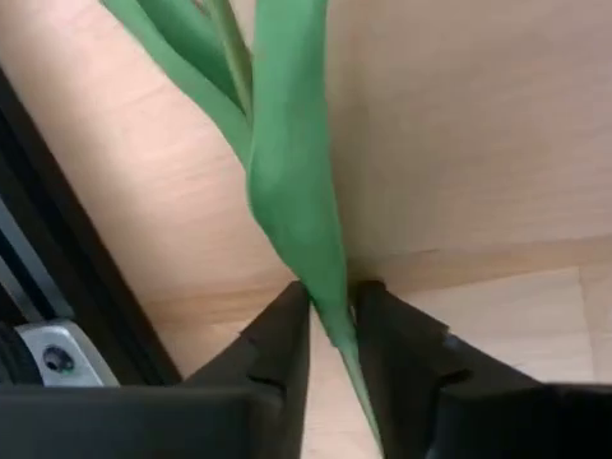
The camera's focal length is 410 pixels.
The point at (166, 286) sits deeper in the scene than the loose green stem at (290, 191), by 3 centimeters.
Relative to the camera, the point at (386, 398) sits at a depth of 8 centimeters.
The direct distance between the point at (250, 58) and the loose green stem at (290, 191) works out to 3 centimeters.
For the point at (418, 22) versus the point at (28, 304), the deeper object is the point at (28, 304).
Along the camera's viewing axis, the point at (523, 324) is 10 centimeters out.
The distance separating the point at (418, 22) and the point at (28, 304) is roughly 12 centimeters.
